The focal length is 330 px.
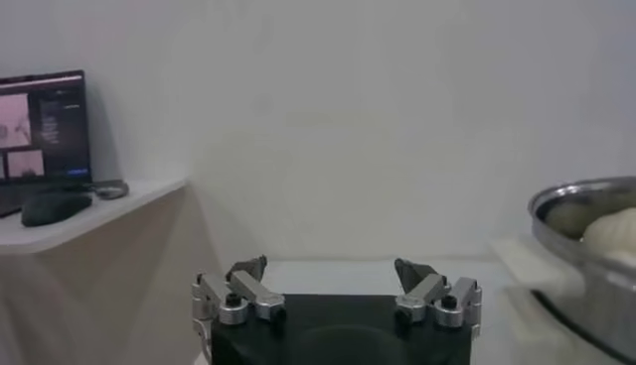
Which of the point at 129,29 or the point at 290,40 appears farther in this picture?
the point at 129,29

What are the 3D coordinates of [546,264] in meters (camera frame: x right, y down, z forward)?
(0.189, 0.067, 0.271)

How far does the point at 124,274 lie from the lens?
2.857 feet

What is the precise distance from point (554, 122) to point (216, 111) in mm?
653

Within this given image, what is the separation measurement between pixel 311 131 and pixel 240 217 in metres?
0.260

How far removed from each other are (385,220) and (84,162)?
68.1 centimetres

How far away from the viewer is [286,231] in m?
0.732

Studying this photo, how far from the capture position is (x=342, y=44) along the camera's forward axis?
0.618m

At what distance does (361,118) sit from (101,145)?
626mm

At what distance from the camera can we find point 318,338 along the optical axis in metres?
0.133

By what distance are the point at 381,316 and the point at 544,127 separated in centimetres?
59.3

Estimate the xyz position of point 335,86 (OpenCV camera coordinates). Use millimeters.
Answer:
(31, -190, 638)

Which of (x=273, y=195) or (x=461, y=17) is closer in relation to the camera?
(x=461, y=17)

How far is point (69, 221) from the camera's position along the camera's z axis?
1.665 feet

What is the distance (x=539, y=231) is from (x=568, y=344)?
0.094m

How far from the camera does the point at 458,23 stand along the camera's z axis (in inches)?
22.41

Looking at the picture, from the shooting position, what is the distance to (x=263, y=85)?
0.667 metres

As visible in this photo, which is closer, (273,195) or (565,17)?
(565,17)

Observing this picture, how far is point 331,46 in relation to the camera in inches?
24.49

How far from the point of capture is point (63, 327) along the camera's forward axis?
976 mm

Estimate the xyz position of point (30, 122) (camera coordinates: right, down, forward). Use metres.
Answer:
(-0.669, -0.142, 0.748)
